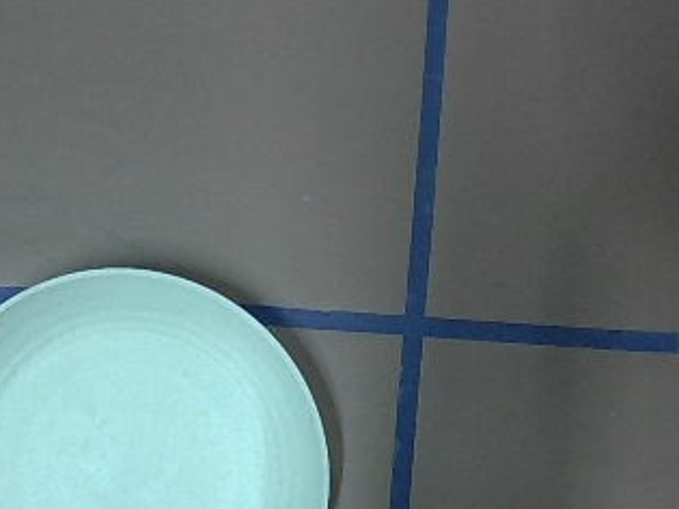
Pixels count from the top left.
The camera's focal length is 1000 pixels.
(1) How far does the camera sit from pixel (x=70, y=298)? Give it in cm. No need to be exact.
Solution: 48
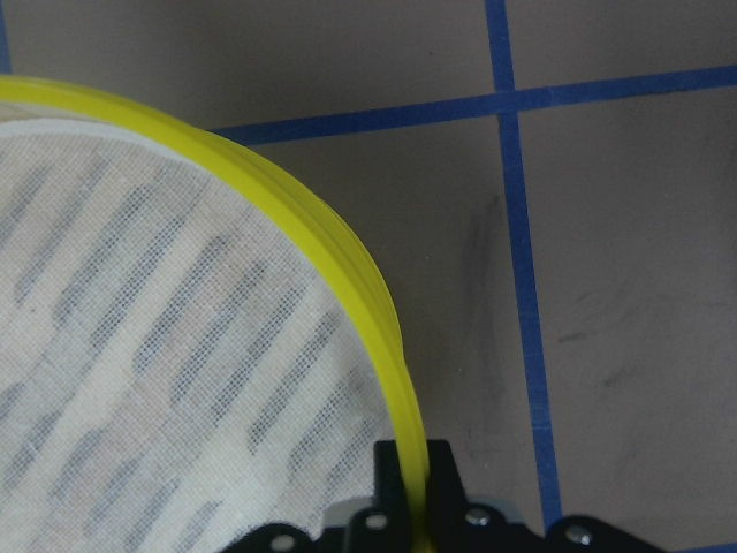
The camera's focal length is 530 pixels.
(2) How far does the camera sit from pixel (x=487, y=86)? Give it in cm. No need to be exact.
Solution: 26
